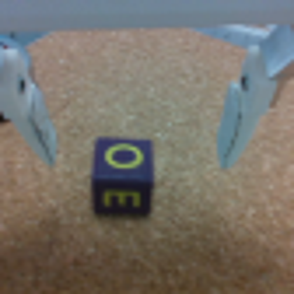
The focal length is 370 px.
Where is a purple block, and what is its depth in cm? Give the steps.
Pixel: (124, 176)
Endpoints: (119, 210), (126, 140)
Apparent span = √((126 - 119)² + (210 - 140)²) = 70 px
Physical span ≈ 4.3 cm
Depth = focal length × physical span / apparent span = 370 × 4.3 / 70 = 22.7 cm
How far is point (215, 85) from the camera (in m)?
0.338
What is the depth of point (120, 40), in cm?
38.1
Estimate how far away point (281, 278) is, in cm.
21.2
